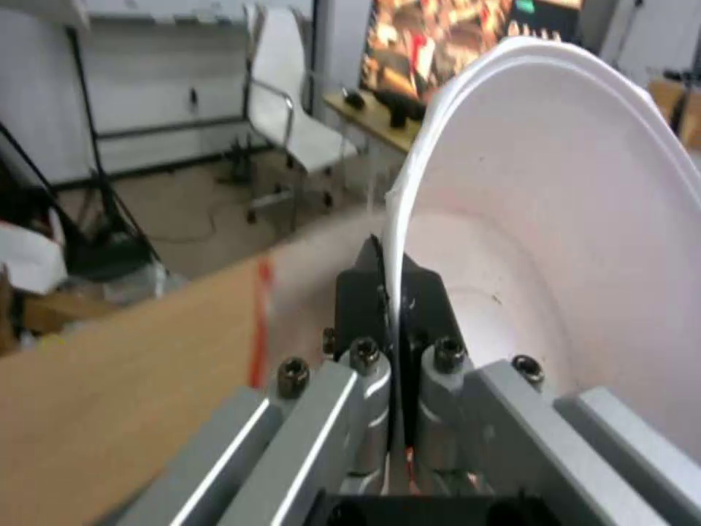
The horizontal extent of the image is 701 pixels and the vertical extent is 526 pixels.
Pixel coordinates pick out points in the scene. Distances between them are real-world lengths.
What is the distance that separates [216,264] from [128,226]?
490 mm

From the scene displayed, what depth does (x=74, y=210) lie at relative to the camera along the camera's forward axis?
2212 mm

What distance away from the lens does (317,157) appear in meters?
2.048

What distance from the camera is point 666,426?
0.198 metres

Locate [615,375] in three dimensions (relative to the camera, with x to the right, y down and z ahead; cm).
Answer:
(16.6, 5.2, 21.8)

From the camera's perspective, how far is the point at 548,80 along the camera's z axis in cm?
18.0

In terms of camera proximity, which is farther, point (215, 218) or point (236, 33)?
point (236, 33)

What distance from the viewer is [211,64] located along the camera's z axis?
2645 mm

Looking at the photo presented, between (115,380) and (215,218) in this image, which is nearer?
(115,380)

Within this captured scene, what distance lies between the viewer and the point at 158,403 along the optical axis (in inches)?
17.34

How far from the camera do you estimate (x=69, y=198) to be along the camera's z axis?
7.506 ft

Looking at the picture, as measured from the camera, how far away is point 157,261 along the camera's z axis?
1.773m

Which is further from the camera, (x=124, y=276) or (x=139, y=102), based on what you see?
(x=139, y=102)

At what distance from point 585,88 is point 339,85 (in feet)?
9.893

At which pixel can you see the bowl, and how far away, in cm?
(555, 220), 22.6 cm

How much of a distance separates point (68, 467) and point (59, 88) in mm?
2428

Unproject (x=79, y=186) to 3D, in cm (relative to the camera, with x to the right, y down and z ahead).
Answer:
(-181.4, -39.2, 235.1)

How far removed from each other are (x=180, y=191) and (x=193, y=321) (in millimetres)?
2252
